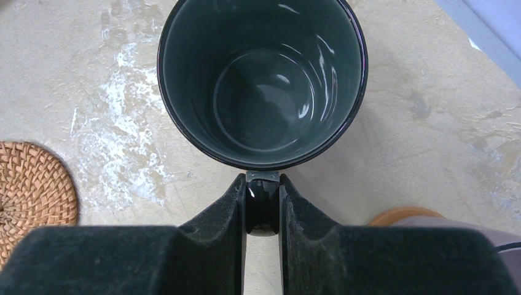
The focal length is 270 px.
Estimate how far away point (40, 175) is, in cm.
19.8
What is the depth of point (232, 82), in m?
0.175
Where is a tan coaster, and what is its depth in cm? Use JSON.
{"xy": [39, 203], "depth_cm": 19.8}
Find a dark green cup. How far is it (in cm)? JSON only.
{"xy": [263, 58], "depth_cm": 16.8}
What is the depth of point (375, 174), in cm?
20.5
